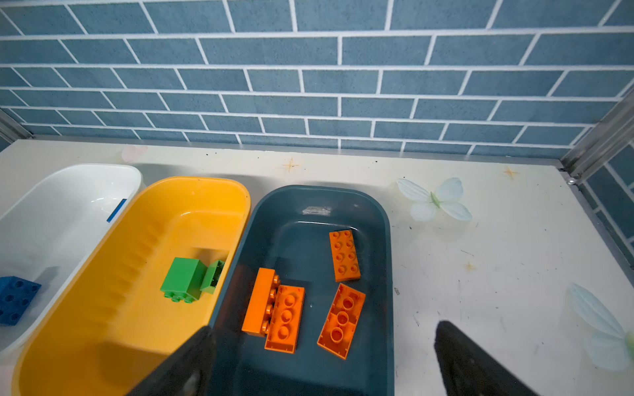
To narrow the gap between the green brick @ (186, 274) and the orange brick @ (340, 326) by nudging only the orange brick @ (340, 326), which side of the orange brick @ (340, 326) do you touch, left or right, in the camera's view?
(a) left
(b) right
b
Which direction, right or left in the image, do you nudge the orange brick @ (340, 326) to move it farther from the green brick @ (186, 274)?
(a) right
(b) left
a
